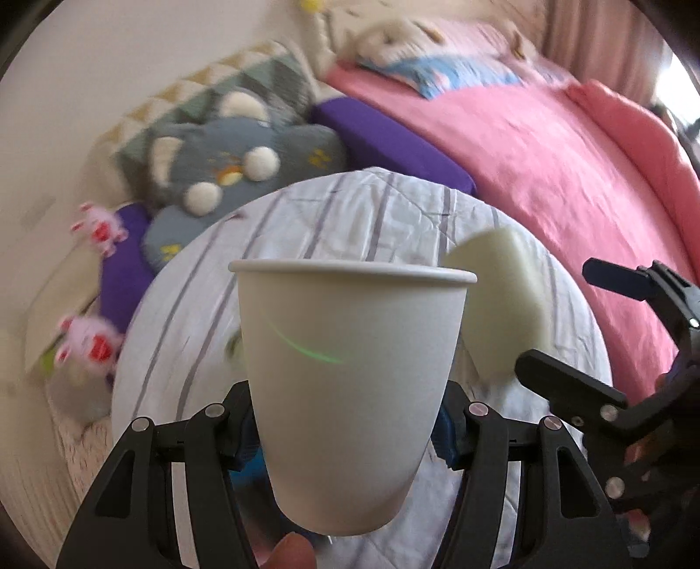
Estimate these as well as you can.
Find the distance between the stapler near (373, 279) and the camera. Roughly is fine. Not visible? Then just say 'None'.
None
between the spot at pixel (130, 381) and the green cup which is further from camera
Not visible? Then just say 'None'.
The spot at pixel (130, 381).
What distance is the white paper cup near (351, 394) from the camera at? Roughly is fine. Not visible? Then just say 'None'.
0.06m.
